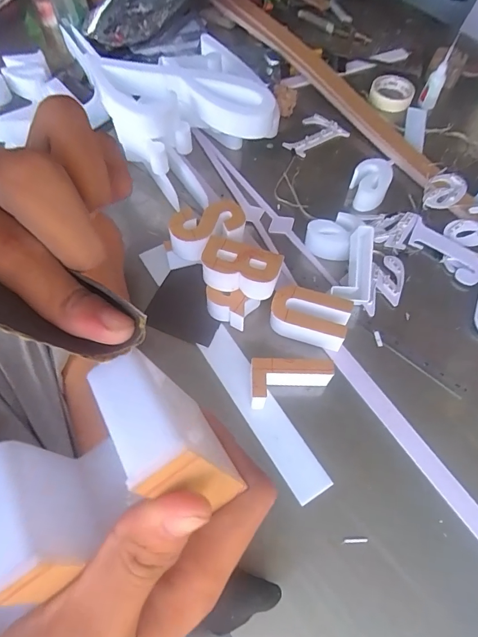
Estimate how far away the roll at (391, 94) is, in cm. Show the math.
Endpoints: (368, 94), (414, 94)
True size ~ 9.9 cm
Size in pixels = 414 - 368 = 46 px
Focal length ~ 380 px
Depth = focal length * true size / size in pixels = 380 * 9.9 / 46 = 81.8 cm
